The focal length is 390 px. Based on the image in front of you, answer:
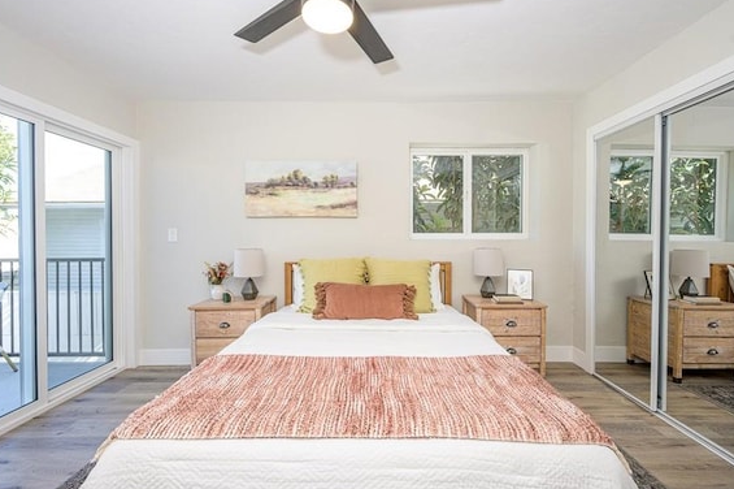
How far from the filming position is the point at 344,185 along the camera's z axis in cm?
353

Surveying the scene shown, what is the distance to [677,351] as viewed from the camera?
2480 millimetres

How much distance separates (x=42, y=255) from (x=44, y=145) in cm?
76

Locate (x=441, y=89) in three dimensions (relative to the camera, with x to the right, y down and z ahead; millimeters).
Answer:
(625, -1308, 3222)

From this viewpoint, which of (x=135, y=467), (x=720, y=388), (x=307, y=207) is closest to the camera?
(x=135, y=467)

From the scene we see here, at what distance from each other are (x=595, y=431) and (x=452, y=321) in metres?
1.45

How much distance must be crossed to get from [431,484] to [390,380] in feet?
1.76

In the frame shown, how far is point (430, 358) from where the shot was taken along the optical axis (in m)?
1.97

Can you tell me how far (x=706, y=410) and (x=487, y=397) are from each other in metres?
1.89

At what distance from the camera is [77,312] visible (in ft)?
10.8

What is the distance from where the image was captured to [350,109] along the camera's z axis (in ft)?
11.7

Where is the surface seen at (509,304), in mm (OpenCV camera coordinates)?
(1167, 490, 3146)

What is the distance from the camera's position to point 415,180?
12.3 feet

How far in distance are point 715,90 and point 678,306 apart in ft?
4.29

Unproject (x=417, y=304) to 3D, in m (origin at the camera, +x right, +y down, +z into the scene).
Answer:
(0.40, 0.47, 3.03)

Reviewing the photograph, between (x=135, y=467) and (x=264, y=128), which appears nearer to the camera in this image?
(x=135, y=467)

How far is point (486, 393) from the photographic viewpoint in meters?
1.51

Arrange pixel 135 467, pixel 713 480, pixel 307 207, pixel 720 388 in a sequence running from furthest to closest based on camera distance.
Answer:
pixel 307 207, pixel 720 388, pixel 713 480, pixel 135 467

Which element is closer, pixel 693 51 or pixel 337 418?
pixel 337 418

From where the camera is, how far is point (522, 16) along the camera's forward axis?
2123mm

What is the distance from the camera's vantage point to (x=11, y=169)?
2.54 m

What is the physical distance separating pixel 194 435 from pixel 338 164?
2662 millimetres
